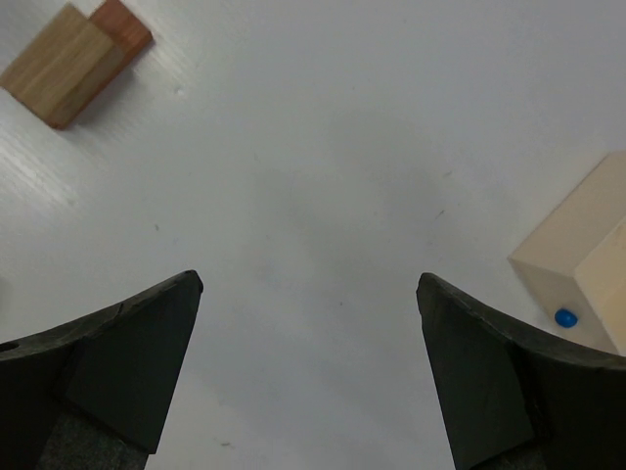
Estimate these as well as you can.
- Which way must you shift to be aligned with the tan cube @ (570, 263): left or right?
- right
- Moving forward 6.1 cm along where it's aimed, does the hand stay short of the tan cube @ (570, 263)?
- yes
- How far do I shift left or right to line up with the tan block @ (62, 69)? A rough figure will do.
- left: 14 cm
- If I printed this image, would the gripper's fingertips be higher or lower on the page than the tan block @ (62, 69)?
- lower
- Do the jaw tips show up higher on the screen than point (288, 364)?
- yes
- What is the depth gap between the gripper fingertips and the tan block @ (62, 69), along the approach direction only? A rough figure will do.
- approx. 13 cm
